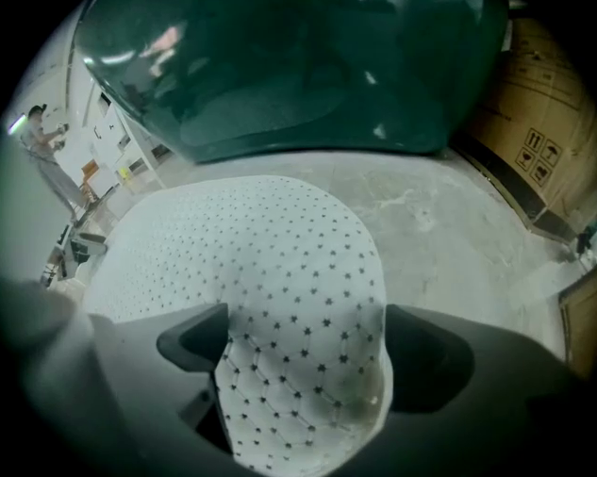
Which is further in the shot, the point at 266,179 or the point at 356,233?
the point at 266,179

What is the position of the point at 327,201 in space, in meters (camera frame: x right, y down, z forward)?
(0.035, -0.045, 0.166)

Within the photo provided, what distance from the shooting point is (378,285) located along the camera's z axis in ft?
0.340

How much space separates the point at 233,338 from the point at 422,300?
6.13 inches

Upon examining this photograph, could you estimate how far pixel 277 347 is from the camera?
0.286 feet

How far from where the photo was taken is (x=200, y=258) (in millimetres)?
141

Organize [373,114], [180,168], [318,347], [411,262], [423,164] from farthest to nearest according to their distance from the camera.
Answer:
[180,168], [423,164], [373,114], [411,262], [318,347]

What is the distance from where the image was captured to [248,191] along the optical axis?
0.660 feet

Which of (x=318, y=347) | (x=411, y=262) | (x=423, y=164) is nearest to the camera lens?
(x=318, y=347)

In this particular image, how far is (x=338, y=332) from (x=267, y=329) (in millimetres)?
52

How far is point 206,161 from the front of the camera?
34.2 centimetres

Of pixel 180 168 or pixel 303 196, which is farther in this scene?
pixel 180 168

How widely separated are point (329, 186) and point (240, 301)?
0.574 ft

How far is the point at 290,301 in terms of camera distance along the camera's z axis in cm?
10.7

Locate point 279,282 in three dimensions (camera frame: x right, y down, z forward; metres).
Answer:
(-0.016, 0.037, 0.117)

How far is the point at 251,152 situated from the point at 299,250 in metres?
0.275

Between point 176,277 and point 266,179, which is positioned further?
point 266,179

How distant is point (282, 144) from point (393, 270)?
0.288 metres

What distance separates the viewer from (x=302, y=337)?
0.296ft

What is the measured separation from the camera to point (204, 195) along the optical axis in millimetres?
219

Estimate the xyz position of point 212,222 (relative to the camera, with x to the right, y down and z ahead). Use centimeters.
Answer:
(-11.5, -2.2, 17.3)

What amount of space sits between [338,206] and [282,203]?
68 mm

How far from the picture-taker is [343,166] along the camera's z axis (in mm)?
218
